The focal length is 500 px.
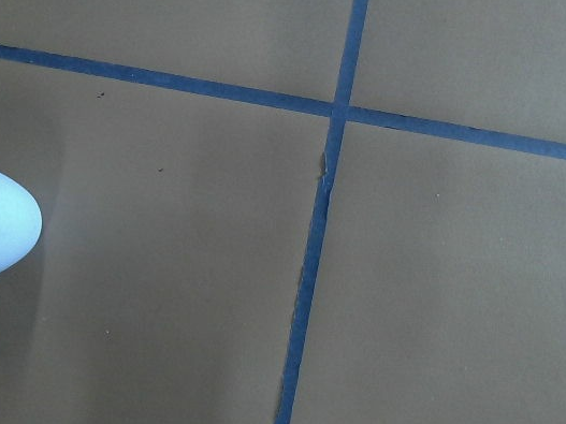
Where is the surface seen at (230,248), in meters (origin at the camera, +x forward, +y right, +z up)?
(0.323, -0.034, -0.024)

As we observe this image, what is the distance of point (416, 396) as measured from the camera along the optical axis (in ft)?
1.062

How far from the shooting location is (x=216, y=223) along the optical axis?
32.4cm

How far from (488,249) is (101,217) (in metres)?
0.252

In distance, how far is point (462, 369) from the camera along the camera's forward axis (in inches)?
12.79

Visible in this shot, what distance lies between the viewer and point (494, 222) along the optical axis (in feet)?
1.075

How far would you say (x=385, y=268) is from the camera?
12.81 inches

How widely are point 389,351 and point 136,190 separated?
0.637 feet

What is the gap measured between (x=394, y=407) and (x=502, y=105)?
0.207 m

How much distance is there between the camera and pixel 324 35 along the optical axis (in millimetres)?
329

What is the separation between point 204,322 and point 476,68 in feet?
0.799

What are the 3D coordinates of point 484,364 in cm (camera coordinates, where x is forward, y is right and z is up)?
(32.5, 12.9, -9.7)

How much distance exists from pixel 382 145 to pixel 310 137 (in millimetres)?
47

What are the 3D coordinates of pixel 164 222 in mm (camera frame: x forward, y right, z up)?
(323, -78, -7)

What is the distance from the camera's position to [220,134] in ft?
1.067

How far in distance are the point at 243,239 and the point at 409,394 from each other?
145mm

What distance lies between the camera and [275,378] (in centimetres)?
32.2

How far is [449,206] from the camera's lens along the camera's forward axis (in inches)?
12.89
